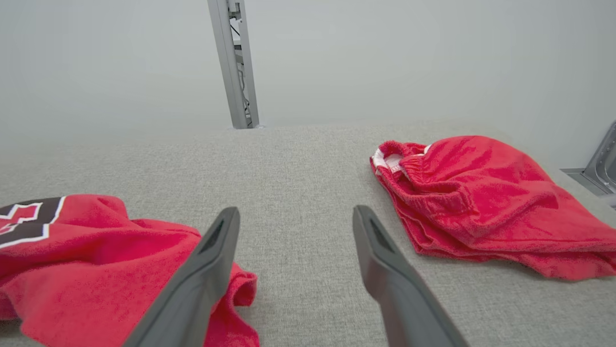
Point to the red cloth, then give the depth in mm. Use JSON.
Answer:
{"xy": [488, 202], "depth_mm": 200}

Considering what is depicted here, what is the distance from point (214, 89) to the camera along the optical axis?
0.66 metres

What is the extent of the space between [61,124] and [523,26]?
108.9cm

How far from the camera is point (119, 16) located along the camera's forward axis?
55.8 cm

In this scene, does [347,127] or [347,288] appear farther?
[347,127]

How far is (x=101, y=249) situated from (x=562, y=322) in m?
0.27

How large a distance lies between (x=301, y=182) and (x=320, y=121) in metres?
0.47

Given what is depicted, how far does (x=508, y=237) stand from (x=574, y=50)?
0.74 metres

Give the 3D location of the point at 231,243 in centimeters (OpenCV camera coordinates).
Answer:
(-2.5, 2.3, 8.9)

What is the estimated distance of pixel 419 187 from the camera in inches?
8.68

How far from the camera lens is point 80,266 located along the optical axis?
0.417 ft

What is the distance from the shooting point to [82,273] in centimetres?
12.0

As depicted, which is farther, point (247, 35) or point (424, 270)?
point (247, 35)

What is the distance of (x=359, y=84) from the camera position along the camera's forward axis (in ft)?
2.24

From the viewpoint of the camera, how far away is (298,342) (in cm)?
15.4

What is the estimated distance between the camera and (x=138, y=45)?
0.59m

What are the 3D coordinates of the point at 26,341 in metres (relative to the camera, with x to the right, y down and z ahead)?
(-0.170, 0.101, 0.149)

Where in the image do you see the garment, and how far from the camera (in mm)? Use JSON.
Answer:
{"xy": [40, 269], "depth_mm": 126}

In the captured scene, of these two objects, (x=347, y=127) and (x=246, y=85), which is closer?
(x=347, y=127)
